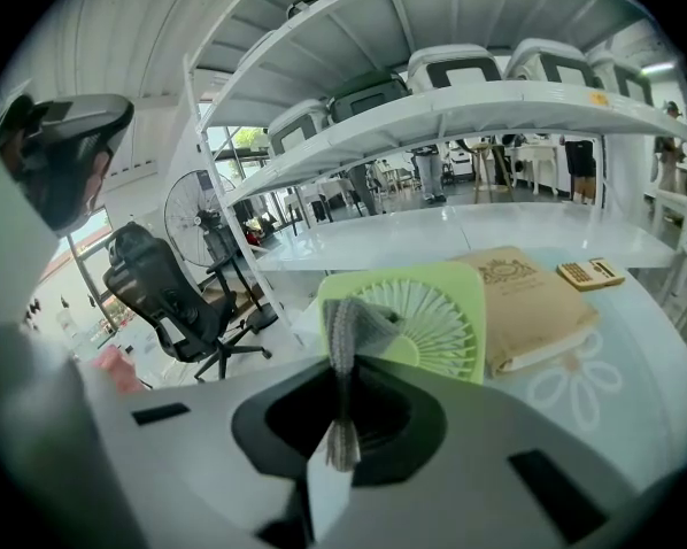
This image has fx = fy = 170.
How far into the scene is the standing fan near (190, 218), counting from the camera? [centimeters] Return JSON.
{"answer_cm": 267.5}
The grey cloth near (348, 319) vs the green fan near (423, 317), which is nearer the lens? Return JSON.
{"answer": "grey cloth"}
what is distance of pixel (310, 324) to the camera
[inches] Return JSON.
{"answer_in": 42.3}
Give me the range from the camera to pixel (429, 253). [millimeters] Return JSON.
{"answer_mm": 450}
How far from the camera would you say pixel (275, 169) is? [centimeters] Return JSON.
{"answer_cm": 50.3}
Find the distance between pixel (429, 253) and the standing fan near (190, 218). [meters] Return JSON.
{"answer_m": 4.111}
